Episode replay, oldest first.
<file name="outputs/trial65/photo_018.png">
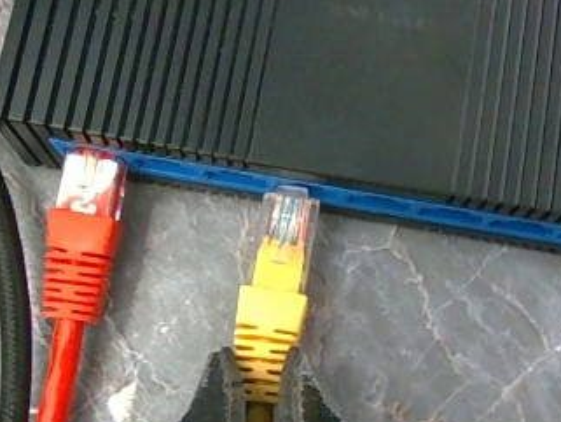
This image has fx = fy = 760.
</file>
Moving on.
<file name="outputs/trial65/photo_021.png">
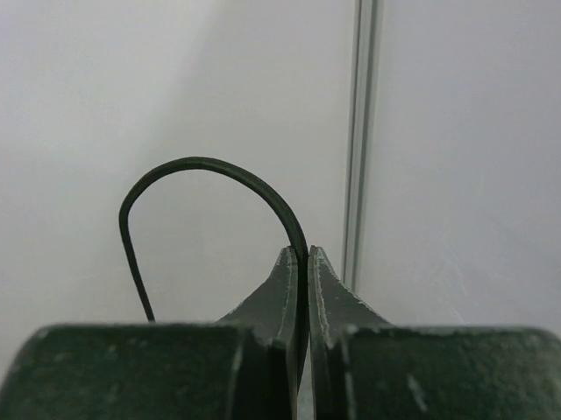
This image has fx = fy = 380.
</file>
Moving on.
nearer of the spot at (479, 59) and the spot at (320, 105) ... The spot at (479, 59).
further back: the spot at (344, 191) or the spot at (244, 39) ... The spot at (344, 191).
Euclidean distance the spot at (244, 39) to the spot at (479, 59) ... 307mm.
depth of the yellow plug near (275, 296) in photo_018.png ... 143mm.
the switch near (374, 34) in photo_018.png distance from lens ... 150mm.
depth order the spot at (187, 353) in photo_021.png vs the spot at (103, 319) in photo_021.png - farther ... The spot at (103, 319) in photo_021.png.
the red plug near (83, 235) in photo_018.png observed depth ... 149mm.
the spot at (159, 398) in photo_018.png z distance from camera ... 157mm.
